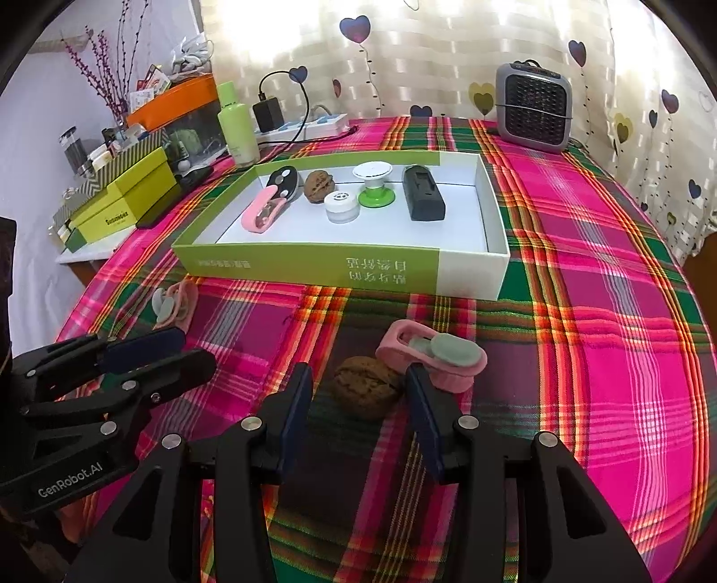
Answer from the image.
additional distance the point at x=335, y=219 beyond the loose walnut at x=365, y=393 (cm) = 11.1
the plaid cloth at x=582, y=358 distance to camera (cm) = 11.0
3D dist the grey heater at x=533, y=107 to the pink clip at x=430, y=363 (cm) = 39.0
depth excess of the green box at x=313, y=265 over the point at x=569, y=360 (cm) = 5.0
the pink clip at x=430, y=363 z-depth (cm) = 11.0
range the loose walnut at x=365, y=393 to the green box at x=313, y=265 (cm) = 8.6
depth at the point at x=137, y=219 (cm) = 36.6
